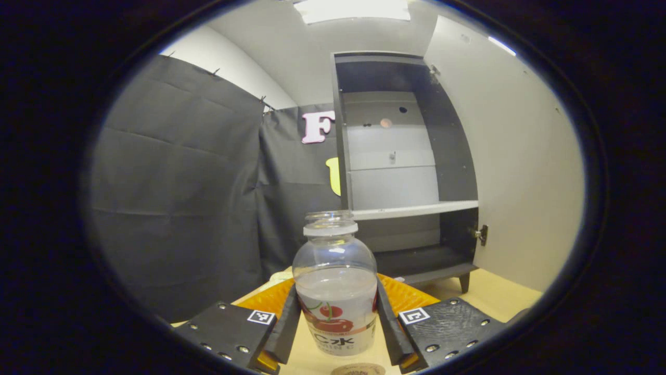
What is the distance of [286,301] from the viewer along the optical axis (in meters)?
0.088

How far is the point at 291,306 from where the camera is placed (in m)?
0.085

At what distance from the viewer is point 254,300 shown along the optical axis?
0.080m

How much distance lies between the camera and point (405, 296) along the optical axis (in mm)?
84

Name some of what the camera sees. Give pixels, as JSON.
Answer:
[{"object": "coaster", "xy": [357, 370]}, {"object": "counter", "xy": [500, 297]}, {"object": "bottle", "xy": [336, 291]}, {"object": "cabinet", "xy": [406, 166]}]
